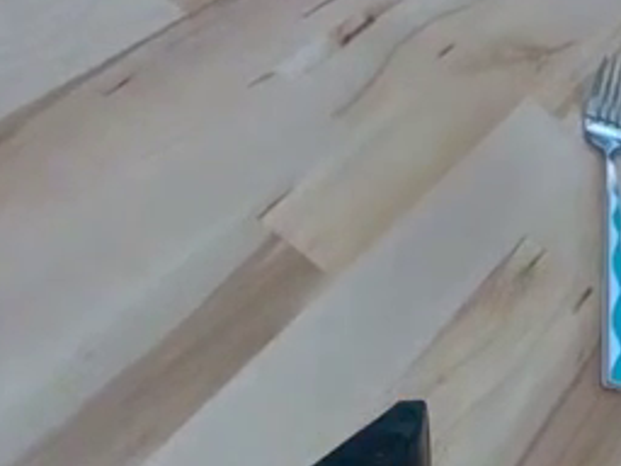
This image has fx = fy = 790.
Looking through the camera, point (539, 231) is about 33.8 centimetres away.
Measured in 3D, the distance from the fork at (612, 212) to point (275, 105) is 15.8 centimetres.
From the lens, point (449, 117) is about 36.6 centimetres away.
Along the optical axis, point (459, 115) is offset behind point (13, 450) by 10.8 centimetres.
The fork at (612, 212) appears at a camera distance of 34.5 centimetres.
